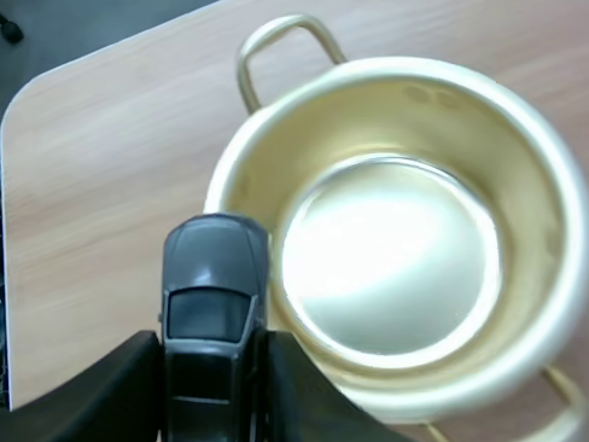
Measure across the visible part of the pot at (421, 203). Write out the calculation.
Real size ≈ 15.8 cm
Opposite edges: (212, 182), (583, 305)
Size in pixels = √((583 - 212)² + (305 - 182)²) = 391 px
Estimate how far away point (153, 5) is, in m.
1.368
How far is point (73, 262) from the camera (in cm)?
31.6
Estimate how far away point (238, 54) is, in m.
0.330
